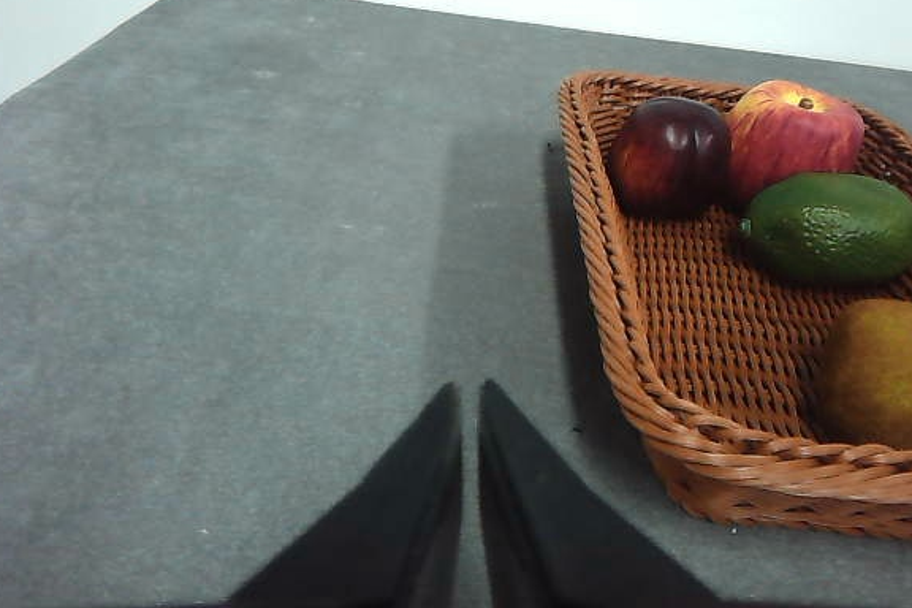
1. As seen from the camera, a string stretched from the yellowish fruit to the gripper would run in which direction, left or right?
Left
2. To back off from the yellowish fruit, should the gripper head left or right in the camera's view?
Left
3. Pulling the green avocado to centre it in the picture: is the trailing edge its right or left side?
Right
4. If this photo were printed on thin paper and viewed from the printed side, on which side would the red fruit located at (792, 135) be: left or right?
Right
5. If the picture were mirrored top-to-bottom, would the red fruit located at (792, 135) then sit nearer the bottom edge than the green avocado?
Yes
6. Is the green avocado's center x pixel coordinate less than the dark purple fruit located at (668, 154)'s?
No
